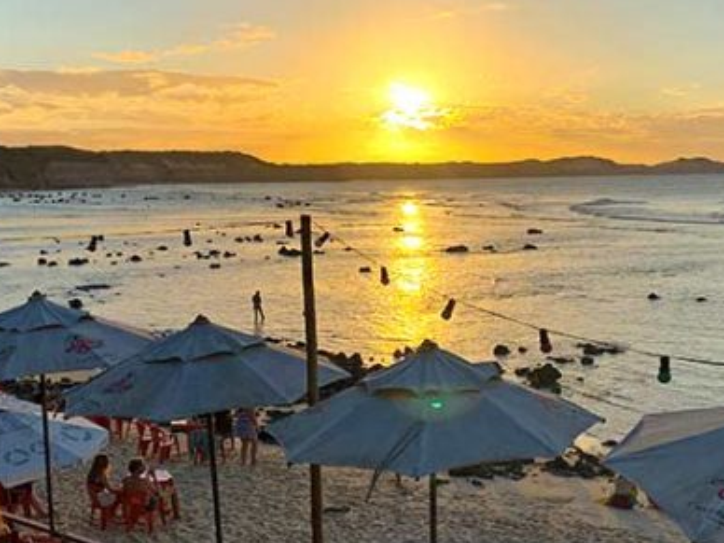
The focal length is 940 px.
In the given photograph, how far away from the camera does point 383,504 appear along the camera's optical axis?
1679cm

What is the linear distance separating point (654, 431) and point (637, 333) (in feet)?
110

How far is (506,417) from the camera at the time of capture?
6102mm

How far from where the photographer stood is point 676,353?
33474 millimetres

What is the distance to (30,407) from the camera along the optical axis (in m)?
12.3

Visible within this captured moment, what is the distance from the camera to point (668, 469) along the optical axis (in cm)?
481

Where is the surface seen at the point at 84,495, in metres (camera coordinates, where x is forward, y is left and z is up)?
(16.08, 4.63, -3.76)

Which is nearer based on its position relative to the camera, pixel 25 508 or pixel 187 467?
pixel 25 508

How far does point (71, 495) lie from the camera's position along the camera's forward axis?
16.1m

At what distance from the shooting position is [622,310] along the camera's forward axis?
4352cm

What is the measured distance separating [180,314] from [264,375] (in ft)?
123

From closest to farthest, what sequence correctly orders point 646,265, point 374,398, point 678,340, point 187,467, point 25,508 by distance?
point 374,398, point 25,508, point 187,467, point 678,340, point 646,265

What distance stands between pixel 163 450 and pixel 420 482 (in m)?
5.21

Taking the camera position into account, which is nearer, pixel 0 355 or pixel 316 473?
pixel 316 473

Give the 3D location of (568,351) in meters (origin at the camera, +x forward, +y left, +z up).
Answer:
(34.04, -7.60, -2.97)

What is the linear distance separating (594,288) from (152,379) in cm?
4644

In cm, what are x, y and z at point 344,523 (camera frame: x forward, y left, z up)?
(1563, 28, -419)

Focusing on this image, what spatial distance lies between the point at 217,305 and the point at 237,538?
3293 centimetres

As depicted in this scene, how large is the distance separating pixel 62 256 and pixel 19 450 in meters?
62.2

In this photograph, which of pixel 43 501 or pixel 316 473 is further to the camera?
pixel 43 501

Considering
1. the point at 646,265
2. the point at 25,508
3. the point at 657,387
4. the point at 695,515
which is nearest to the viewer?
the point at 695,515

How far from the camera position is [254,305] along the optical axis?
43.3 metres

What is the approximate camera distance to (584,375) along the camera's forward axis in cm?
3026
